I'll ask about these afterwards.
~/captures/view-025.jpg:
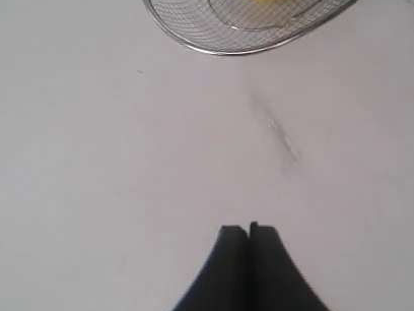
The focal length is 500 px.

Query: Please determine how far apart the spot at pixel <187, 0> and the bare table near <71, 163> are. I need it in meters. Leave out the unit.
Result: 0.199
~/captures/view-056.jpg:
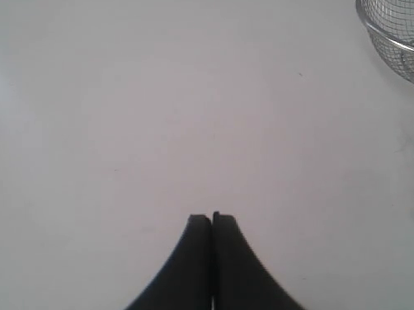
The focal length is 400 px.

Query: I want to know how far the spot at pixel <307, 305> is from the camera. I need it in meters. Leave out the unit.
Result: 0.233
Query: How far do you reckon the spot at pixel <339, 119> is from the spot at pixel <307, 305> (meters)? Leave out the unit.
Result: 0.172
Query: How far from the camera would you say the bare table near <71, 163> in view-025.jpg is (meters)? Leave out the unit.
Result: 0.510
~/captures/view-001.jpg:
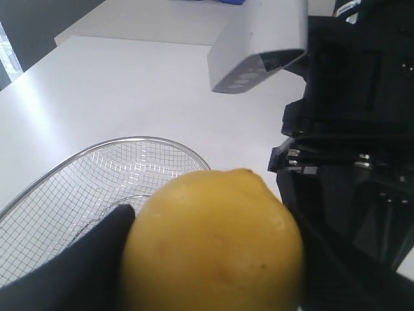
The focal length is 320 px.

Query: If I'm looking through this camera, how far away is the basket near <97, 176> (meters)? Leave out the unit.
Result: 0.364
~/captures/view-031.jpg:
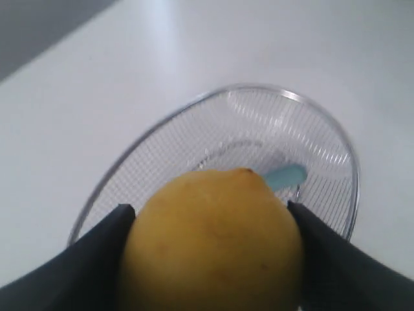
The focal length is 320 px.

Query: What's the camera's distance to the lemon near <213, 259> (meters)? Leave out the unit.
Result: 0.080
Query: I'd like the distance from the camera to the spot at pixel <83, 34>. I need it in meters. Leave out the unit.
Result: 0.498
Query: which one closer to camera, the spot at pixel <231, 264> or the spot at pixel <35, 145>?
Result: spot at pixel <231, 264>
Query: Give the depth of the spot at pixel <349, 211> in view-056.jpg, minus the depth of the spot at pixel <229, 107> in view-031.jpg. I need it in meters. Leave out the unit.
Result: -0.068
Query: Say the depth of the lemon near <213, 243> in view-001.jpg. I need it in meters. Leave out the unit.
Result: 0.082
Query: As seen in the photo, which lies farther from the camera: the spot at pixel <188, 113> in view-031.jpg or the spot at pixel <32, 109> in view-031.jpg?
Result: spot at pixel <32, 109> in view-031.jpg
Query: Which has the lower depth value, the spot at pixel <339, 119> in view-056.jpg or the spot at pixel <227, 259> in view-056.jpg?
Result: spot at pixel <227, 259> in view-056.jpg
